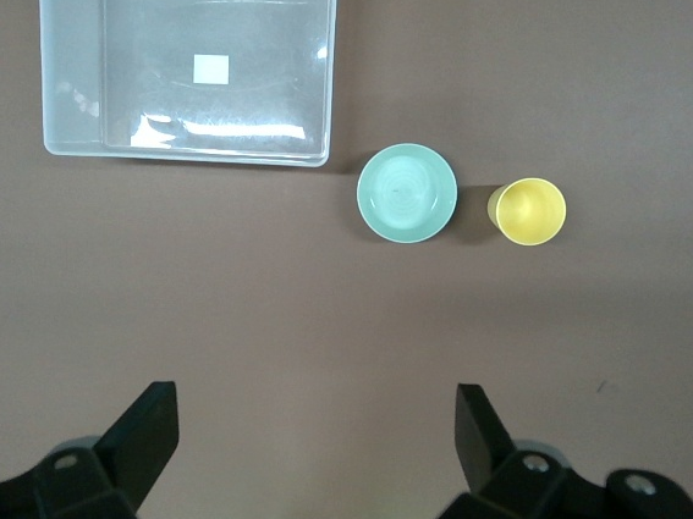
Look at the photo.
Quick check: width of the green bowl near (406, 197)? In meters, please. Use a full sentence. For the green bowl near (406, 197), the width is 0.122 metres.
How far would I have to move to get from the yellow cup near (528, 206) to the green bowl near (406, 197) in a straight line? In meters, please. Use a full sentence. Measured in 3D, the distance from the yellow cup near (528, 206) to the green bowl near (406, 197) is 0.152 metres.
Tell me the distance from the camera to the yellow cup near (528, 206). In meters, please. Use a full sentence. The yellow cup near (528, 206) sits 0.587 metres from the camera.
